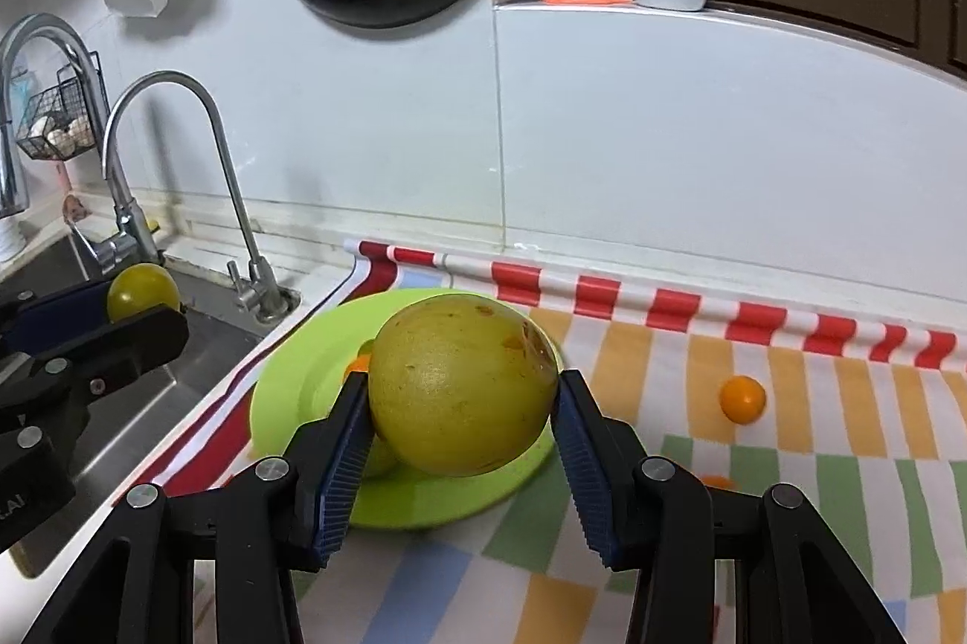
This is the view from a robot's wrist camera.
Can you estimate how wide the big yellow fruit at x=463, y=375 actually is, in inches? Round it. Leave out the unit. 2
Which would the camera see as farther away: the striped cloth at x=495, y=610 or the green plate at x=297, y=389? green plate
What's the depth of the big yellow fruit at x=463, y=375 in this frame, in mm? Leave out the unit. 100
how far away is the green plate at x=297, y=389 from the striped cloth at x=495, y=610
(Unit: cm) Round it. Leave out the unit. 21
